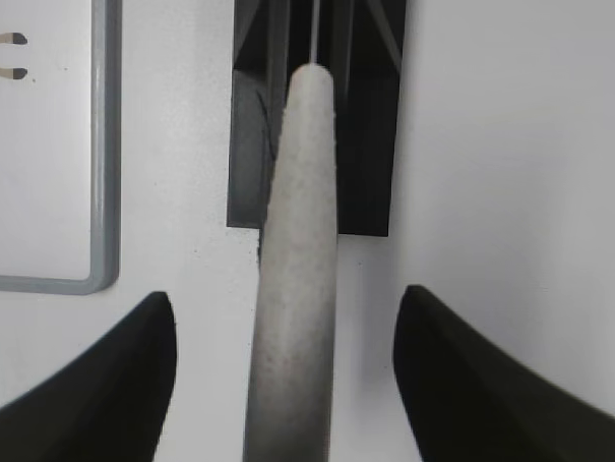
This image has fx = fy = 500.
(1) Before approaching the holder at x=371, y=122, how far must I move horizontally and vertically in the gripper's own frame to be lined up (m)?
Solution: It's 0.042 m right and 0.021 m up in the gripper's frame.
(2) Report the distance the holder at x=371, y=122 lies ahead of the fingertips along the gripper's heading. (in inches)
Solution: Estimated 5.1 in.
